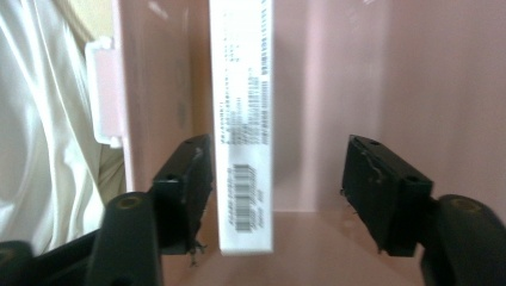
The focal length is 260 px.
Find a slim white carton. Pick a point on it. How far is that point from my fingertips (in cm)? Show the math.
Where the fingertips would meet: at (273, 157), depth: about 11.2 cm
Slim white carton: at (245, 119), depth: about 11.1 cm
Forward = object depth - fingertip depth = 11.1 - 11.2 = -0.1 cm
Right of the fingertips: about -1.2 cm
Down from the fingertips: about -1.6 cm
Straight-line distance = sqrt(forward^2 + right^2 + down^2) = sqrt((-0.1)^2 + (-1.2)^2 + (-1.6)^2) = 2.0 cm
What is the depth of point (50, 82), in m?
0.226
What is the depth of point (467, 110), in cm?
21.3
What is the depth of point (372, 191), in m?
0.083
